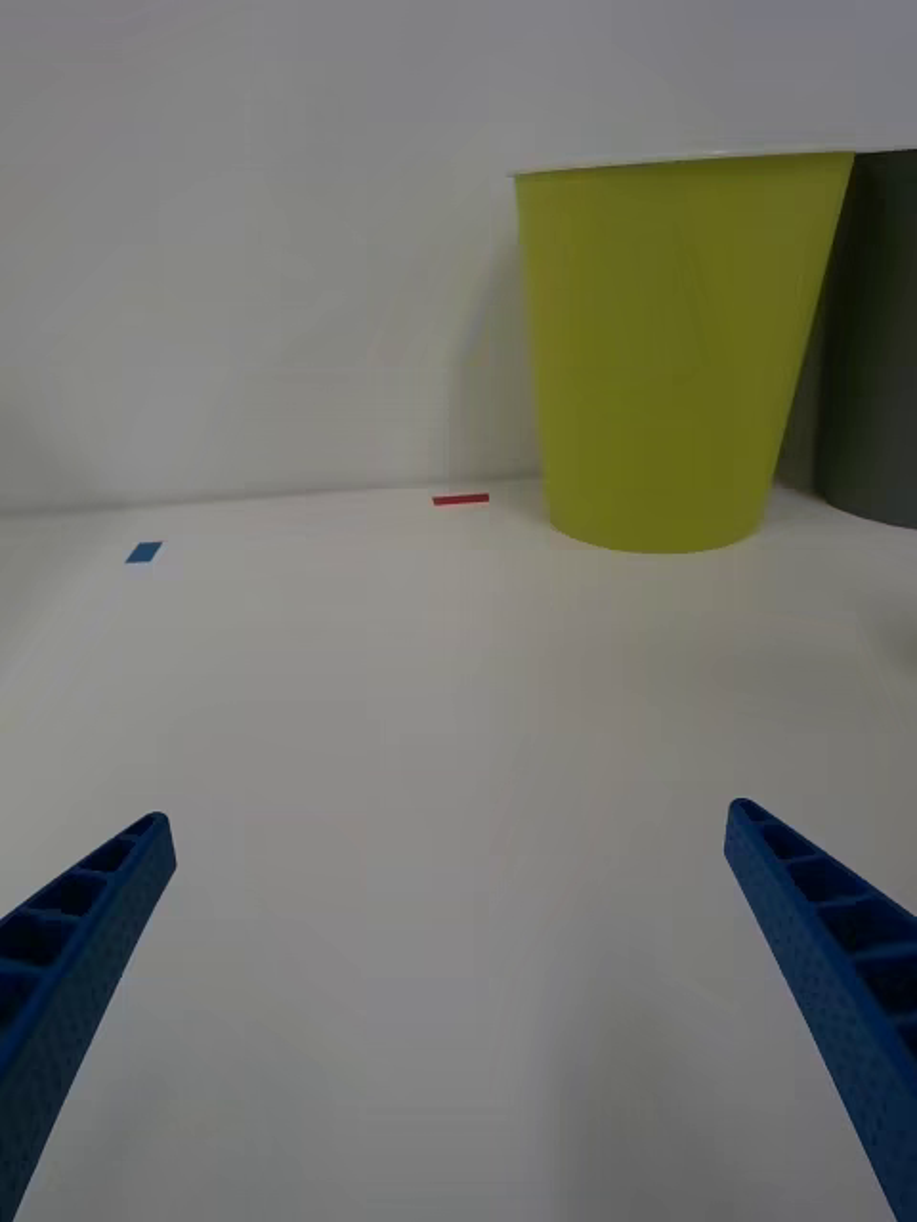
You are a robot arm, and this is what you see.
(1) How wide does the light green bin measure? Roughly is fine.
Solution: 17 cm.
